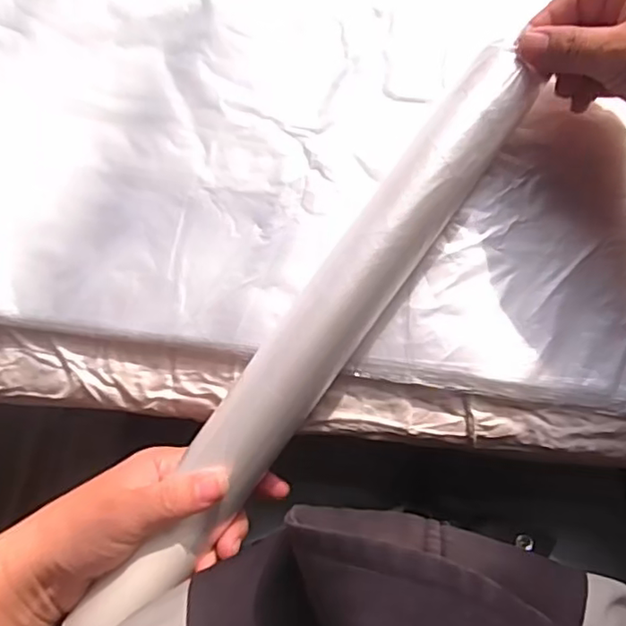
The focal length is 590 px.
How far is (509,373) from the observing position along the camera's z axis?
31.3 cm

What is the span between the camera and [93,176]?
1.156 ft

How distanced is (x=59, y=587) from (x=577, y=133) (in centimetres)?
35.5

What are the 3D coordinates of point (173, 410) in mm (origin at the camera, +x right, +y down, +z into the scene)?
(-76, 58, 351)

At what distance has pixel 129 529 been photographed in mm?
280

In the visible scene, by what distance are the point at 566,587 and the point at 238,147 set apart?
0.909 ft

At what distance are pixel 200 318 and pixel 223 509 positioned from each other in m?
0.102

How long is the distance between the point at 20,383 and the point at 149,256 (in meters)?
0.107

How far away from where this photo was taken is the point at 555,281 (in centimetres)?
31.8

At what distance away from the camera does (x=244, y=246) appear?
13.30 inches

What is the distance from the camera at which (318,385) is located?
0.992 ft

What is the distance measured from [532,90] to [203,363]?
228 mm

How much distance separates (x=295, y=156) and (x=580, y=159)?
0.160 m

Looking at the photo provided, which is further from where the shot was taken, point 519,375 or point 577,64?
point 519,375

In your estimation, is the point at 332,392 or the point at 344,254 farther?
the point at 332,392

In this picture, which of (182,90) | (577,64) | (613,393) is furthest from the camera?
(182,90)

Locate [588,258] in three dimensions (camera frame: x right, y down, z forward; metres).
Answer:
(0.157, -0.030, 0.318)

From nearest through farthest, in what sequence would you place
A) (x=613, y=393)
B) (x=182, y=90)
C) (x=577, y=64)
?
(x=577, y=64) → (x=613, y=393) → (x=182, y=90)

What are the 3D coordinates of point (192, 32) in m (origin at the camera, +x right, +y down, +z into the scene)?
(-0.064, -0.157, 0.357)

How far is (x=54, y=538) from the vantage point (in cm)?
28.9

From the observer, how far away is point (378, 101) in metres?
0.341

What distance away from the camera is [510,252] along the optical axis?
12.72 inches
